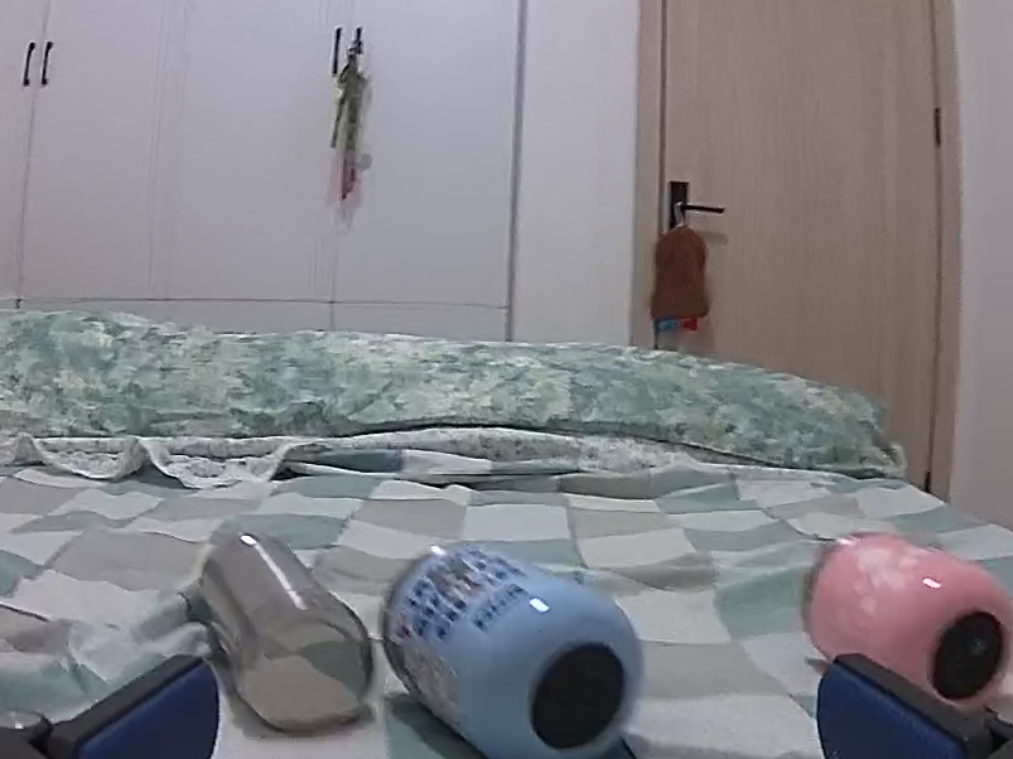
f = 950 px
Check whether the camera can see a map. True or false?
false
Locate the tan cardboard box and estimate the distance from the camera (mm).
not in this picture
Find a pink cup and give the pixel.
(x=911, y=618)
